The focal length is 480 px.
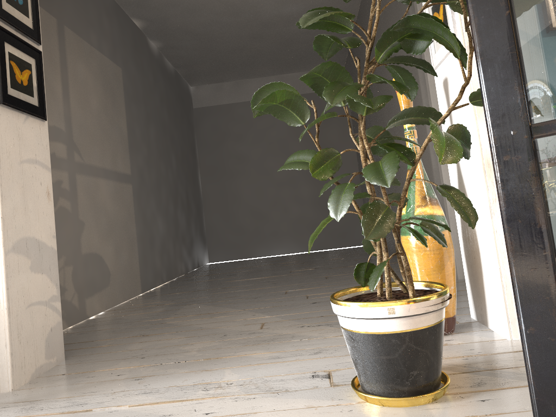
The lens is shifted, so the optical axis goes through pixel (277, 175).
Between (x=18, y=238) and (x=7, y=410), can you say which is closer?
(x=7, y=410)

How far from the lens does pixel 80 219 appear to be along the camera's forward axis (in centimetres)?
360

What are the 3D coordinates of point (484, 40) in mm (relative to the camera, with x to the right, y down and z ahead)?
(423, -276, 986)

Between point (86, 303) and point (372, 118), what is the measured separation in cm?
383

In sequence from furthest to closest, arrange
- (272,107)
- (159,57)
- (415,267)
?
(159,57) > (415,267) > (272,107)

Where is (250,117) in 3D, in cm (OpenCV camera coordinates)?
(-47, -99, 811)

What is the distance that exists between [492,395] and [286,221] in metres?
6.60

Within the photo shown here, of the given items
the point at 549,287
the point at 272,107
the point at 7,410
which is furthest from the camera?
the point at 7,410

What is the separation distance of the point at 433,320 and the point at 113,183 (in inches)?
140

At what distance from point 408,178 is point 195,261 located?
5924 millimetres

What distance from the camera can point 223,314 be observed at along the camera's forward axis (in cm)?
308

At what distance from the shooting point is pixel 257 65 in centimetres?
753

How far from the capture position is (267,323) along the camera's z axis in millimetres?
2625

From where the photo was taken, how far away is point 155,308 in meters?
3.67

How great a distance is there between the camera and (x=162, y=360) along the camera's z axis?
210 cm

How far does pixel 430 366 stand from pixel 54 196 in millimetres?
2763

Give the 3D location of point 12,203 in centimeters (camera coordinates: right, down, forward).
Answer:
(-114, 12, 206)

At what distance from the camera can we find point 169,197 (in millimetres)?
6052

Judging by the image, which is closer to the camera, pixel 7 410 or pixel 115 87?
pixel 7 410

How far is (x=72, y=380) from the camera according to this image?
1.97 m

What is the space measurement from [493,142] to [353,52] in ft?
20.2

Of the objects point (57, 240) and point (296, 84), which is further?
point (296, 84)

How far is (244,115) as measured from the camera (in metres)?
8.11
